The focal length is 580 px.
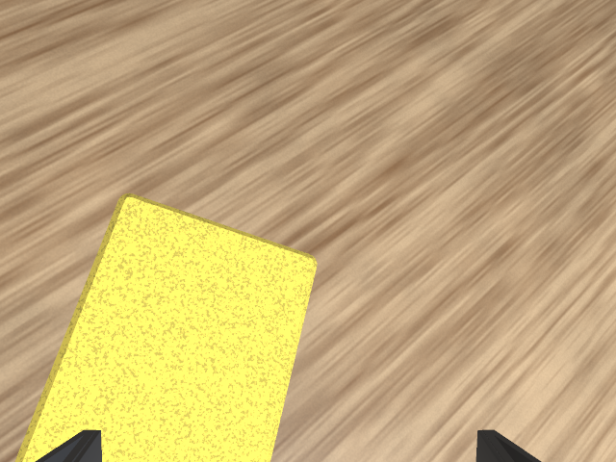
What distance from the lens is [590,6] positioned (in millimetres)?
327

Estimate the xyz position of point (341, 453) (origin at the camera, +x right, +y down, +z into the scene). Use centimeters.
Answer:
(1.2, 8.0, 20.7)

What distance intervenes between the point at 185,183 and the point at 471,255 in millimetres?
124

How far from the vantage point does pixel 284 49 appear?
251mm

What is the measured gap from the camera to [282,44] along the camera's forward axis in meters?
0.252

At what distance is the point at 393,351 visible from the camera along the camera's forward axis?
0.739 feet

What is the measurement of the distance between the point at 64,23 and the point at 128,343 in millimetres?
131

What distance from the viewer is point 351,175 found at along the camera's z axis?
9.57 inches

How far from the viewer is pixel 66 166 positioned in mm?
206

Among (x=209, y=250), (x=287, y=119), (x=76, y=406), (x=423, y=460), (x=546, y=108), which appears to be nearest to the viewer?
(x=76, y=406)

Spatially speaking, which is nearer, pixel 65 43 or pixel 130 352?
pixel 130 352

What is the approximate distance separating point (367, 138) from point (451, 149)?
0.042 metres

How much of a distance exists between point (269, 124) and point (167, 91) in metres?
0.042

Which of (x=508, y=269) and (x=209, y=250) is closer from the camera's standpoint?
(x=209, y=250)

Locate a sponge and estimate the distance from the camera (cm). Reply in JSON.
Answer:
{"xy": [177, 342], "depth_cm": 17.2}

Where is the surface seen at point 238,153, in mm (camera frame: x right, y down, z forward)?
(-28, -31, 229)

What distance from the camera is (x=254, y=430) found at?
17.2 cm

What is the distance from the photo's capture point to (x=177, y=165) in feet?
0.720
